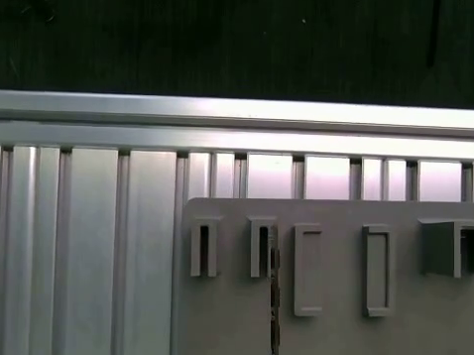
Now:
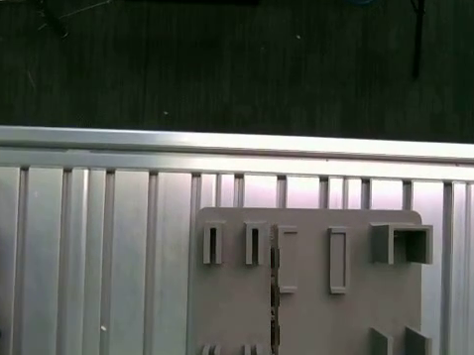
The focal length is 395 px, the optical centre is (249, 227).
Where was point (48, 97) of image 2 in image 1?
[31, 86]
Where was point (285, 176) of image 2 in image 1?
[303, 156]
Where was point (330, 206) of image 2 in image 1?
[365, 197]
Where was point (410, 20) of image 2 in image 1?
[425, 3]
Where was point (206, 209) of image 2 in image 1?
[196, 201]
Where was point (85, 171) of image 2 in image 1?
[32, 149]
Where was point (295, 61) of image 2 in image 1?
[300, 47]
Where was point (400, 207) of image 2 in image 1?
[458, 199]
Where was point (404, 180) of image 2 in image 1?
[463, 163]
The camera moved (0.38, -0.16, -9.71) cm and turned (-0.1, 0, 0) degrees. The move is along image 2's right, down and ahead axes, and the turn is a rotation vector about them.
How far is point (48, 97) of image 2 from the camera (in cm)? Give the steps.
Match in image 1: (31, 86)
Lens distortion: small
Without the rotation = (31, 86) rotated by (0.1, 0, 0) degrees = (31, 85)
Parallax in x = 31 − 48 = -17 px
Pixels from centre = 31 − 249 = -218 px
Depth = (focal length × move right − pixels from centre × move ahead) ÷ parallax = (395 × 0.38 − (-218) × (-9.71)) ÷ (-17) = (150.1 − 2116.78) ÷ (-17) = -1966.68 ÷ (-17) = 115.7 cm
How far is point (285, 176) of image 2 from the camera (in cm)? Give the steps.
Match in image 1: (303, 156)
Lens distortion: small
Without the rotation = (303, 156) rotated by (0.1, 0, 0) degrees = (303, 155)
Parallax in y = 155 − 176 = -21 px
Pixels from centre = 155 − 227 = -72 px
Depth = (focal length × move down − pixels from centre × move ahead) ÷ parallax = (395 × (-0.16) − (-72) × (-9.71)) ÷ (-21) = (-63.2 − 699.12) ÷ (-21) = -762.32 ÷ (-21) = 36.3 cm
